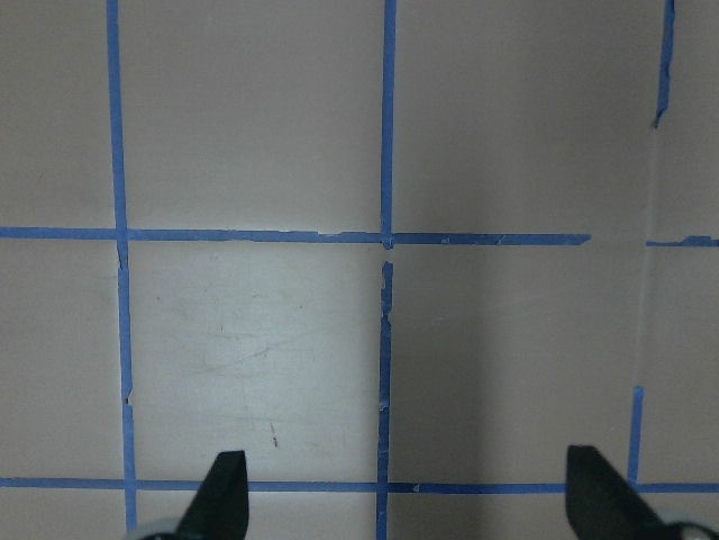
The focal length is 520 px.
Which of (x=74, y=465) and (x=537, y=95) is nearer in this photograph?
(x=537, y=95)

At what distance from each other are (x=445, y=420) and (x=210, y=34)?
409 mm

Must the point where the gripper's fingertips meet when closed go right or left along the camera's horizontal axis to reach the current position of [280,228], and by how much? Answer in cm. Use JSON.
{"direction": "left", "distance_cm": 8.7}

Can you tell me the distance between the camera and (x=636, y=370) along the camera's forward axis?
1.616 ft

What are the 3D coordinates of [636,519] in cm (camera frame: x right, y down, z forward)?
(5.8, 5.2, 11.0)

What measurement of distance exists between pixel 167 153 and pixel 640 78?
0.426 m

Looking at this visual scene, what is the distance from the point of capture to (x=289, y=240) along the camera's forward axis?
0.475 metres

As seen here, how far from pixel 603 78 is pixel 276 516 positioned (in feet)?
1.666

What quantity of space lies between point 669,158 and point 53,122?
55.2 centimetres

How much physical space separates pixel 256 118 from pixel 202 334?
0.666 ft

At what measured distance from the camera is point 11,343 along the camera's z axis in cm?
48.4

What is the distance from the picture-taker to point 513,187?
47.2cm

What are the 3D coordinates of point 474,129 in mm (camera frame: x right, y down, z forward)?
(100, -127, 466)

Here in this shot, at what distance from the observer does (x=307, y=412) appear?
49.4cm

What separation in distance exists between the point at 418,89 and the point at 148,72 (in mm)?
237

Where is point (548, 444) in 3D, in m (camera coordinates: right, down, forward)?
(0.179, 0.166, 0.500)

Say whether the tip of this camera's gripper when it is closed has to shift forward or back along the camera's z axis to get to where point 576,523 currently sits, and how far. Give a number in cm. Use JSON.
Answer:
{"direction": "back", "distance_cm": 2.2}

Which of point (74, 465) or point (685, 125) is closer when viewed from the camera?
point (685, 125)

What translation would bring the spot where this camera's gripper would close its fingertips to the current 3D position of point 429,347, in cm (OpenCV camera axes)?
(5.0, 1.3, 32.8)

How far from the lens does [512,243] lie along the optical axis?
0.477 m

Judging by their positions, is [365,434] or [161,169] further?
[365,434]

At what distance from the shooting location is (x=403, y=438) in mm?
498

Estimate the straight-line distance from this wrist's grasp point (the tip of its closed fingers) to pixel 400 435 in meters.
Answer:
0.352

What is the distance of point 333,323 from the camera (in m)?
0.485

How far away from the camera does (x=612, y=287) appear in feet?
1.585
